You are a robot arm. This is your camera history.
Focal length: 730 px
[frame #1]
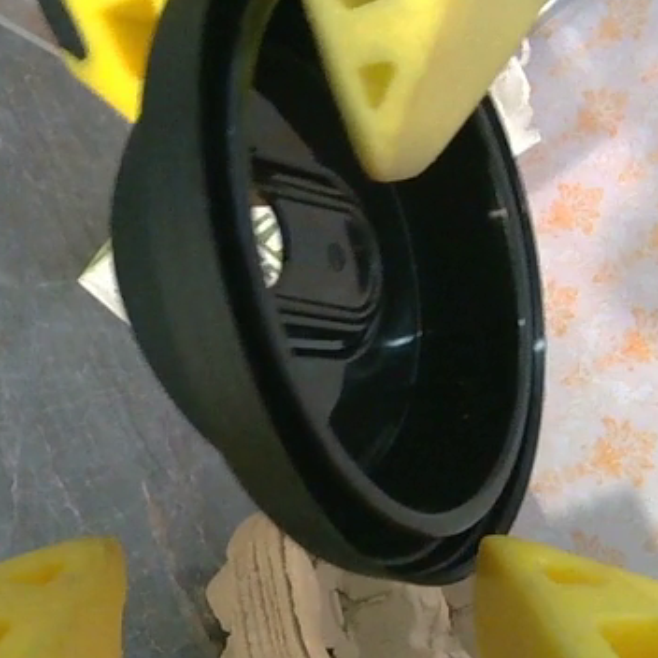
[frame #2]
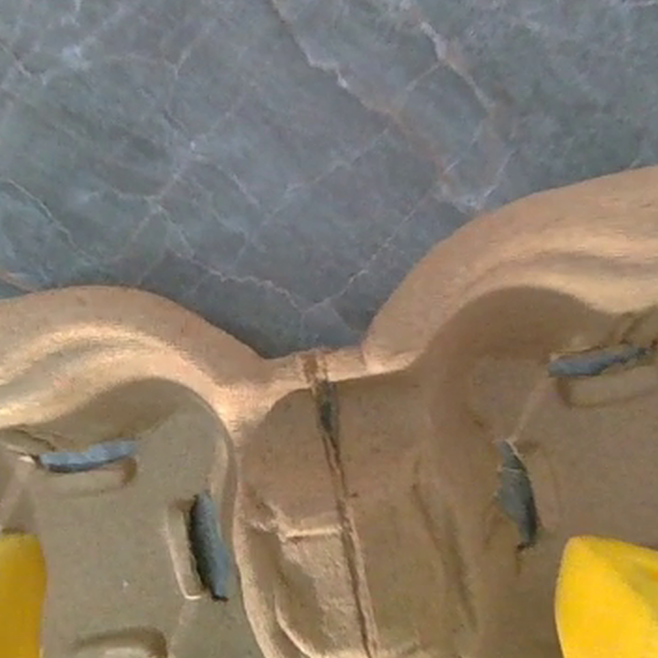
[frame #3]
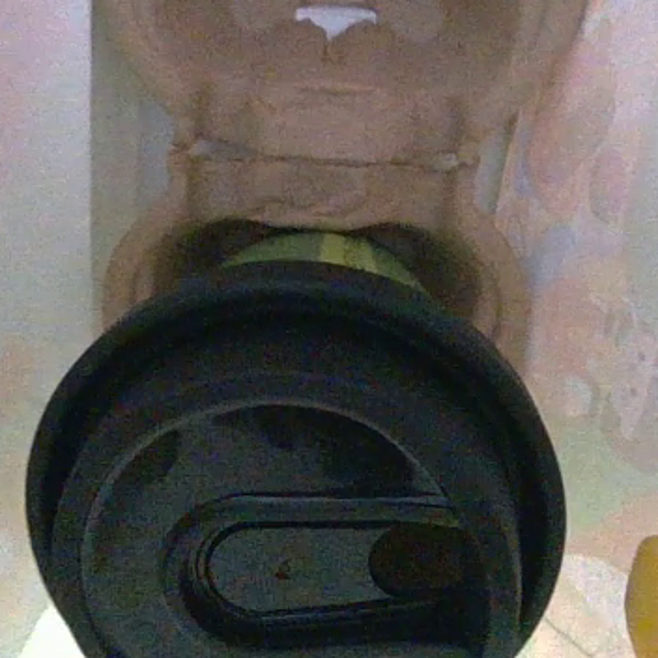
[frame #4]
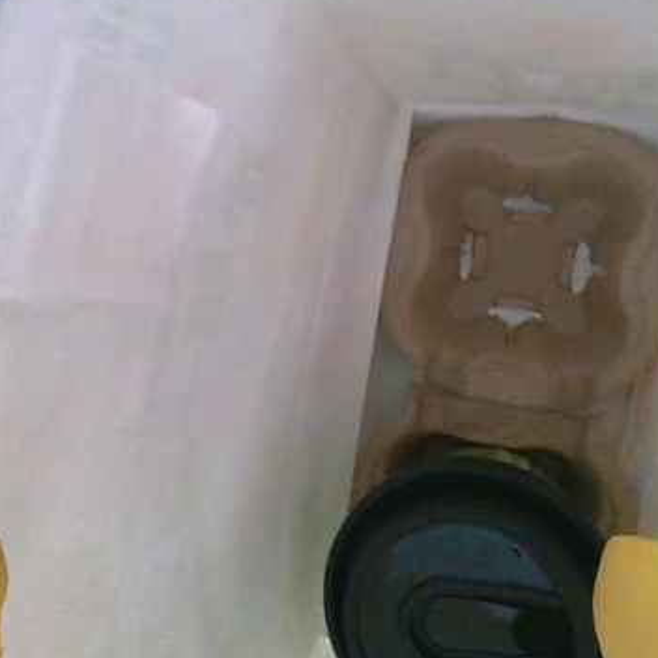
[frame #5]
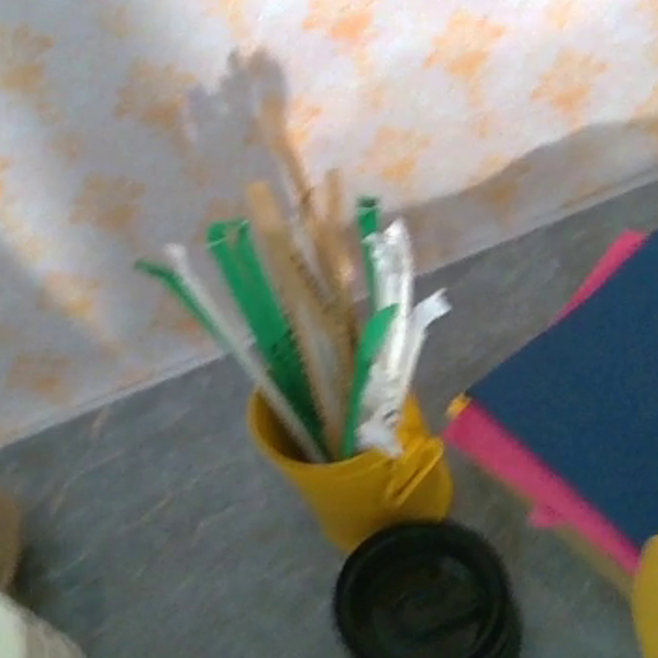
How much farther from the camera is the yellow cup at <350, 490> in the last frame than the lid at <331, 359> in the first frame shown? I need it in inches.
11.2

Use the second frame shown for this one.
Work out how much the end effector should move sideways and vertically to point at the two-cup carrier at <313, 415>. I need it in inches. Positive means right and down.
(0.1, -0.2)

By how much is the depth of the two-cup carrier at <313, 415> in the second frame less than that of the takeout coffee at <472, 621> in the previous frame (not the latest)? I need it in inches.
3.3

